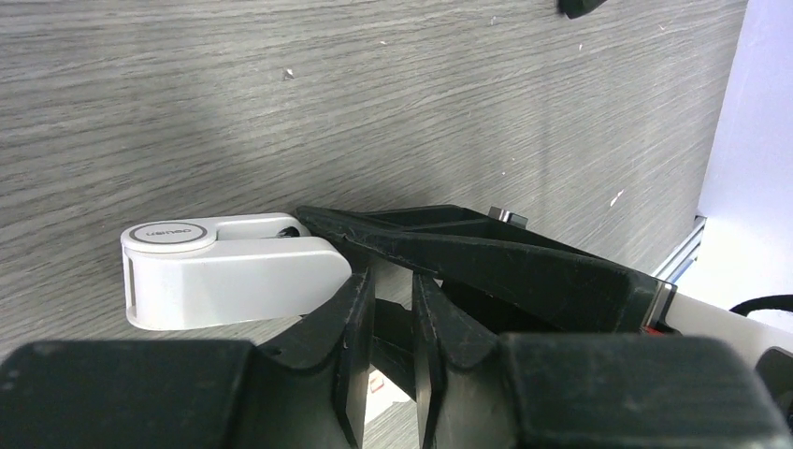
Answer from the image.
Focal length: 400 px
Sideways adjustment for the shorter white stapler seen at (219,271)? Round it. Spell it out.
Five centimetres to the left.
